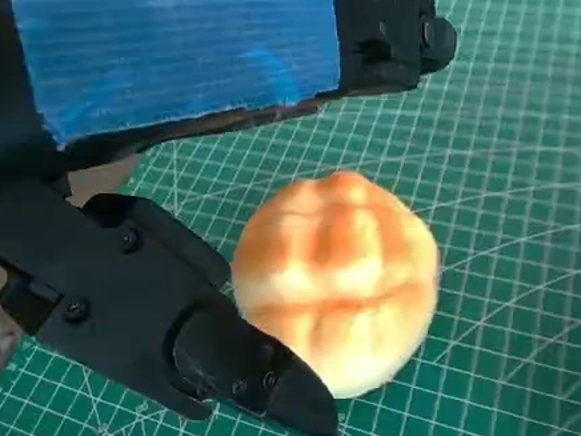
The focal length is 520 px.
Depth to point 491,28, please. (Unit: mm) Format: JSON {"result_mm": 277}
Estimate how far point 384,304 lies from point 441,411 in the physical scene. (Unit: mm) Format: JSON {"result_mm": 48}
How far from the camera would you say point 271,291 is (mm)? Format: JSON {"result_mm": 177}
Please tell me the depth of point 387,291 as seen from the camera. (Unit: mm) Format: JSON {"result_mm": 172}
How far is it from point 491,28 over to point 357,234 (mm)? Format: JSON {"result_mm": 174}
